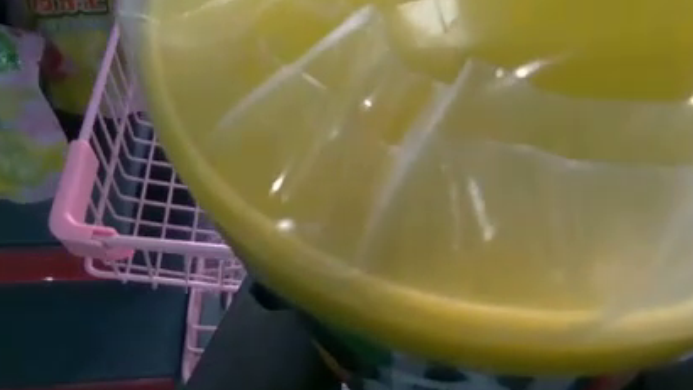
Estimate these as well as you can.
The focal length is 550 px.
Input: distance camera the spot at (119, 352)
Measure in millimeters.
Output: Approximately 941 millimeters.
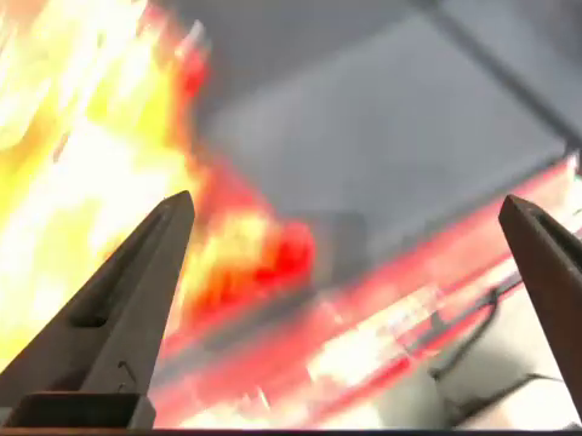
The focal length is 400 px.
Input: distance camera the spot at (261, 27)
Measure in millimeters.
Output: Approximately 288 millimeters.
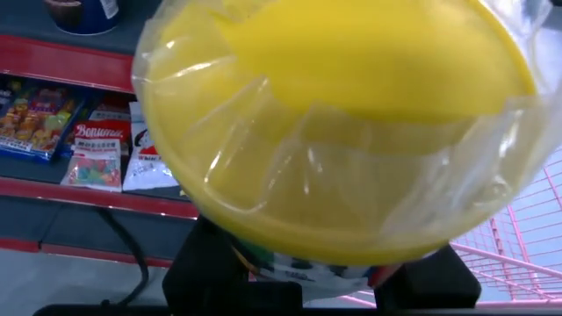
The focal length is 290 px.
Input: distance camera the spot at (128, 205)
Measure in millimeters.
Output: Approximately 667 millimeters.
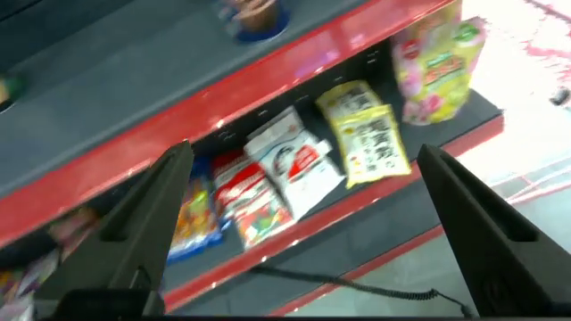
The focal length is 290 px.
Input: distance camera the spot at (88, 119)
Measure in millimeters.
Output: Approximately 325 millimeters.
